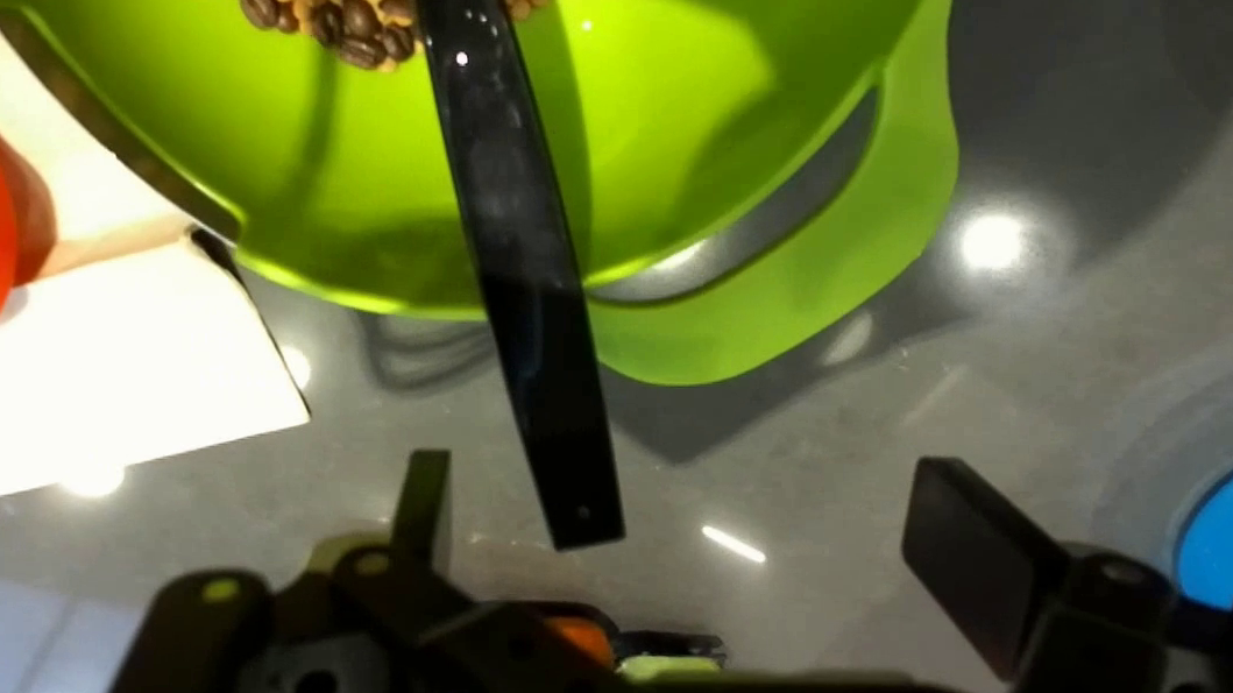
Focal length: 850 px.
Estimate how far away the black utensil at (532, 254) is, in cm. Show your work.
Physical size ≈ 2.1 cm
Edge pixels: (475, 270), (571, 245)
Size in the image = √((571 - 475)² + (270 - 245)²) = 99 px
Depth = focal length · physical size / size in the image = 850 · 2.1 / 99 = 18.0 cm
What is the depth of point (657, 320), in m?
0.193
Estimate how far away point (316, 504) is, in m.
0.334
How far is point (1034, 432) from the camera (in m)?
0.314
